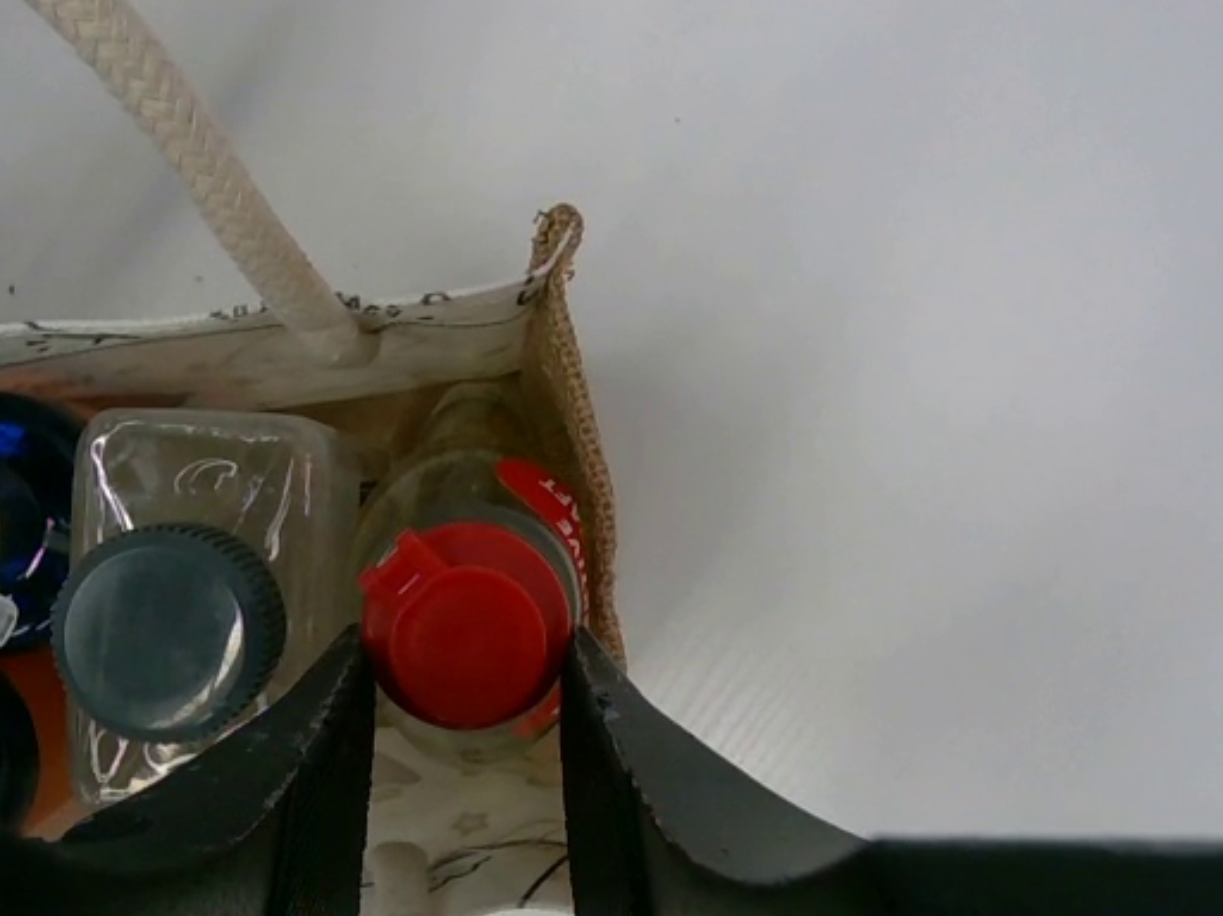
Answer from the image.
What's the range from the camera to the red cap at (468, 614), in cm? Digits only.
12.5
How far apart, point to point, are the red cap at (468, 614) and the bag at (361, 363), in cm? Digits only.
8.0
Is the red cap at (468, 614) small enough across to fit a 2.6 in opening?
yes
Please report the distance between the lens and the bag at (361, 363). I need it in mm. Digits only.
188
